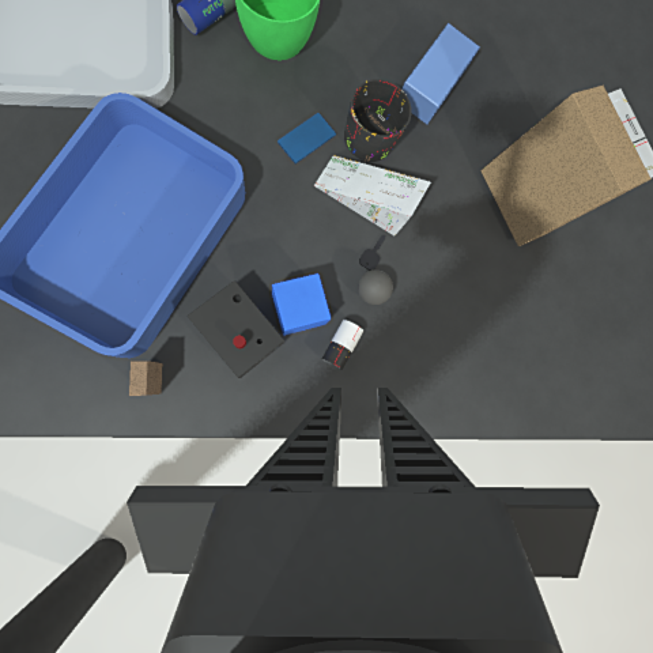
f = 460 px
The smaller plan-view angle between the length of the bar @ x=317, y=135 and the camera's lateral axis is 40 degrees.
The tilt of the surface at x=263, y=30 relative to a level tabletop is 87 degrees.
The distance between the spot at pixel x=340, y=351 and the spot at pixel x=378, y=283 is 8.5 cm.
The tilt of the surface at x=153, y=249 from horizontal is 0 degrees.
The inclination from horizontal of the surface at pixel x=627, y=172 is 12 degrees.
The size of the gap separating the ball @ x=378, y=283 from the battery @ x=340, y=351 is 2.9 cm.
